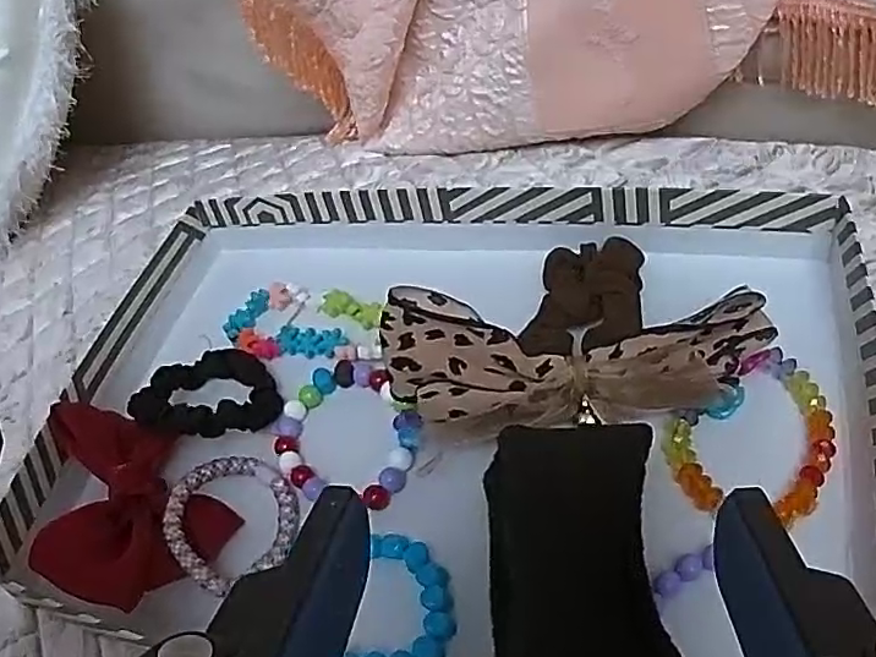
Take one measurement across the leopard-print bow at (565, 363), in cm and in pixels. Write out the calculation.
True span: about 12.9 cm
Edge pixels: (386, 362), (738, 364)
Apparent span = sqrt((738 - 386)^2 + (364 - 362)^2) = 352 px
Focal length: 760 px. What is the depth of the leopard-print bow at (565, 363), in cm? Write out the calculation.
Depth = focal length * true span / apparent span = 760 * 12.9 / 352 = 27.9 cm
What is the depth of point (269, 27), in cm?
41.9
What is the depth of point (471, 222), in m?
0.35
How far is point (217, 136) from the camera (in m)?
0.57
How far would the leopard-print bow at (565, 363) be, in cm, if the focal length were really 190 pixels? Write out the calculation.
Depth = focal length * true span / apparent span = 190 * 12.9 / 352 = 7.0 cm
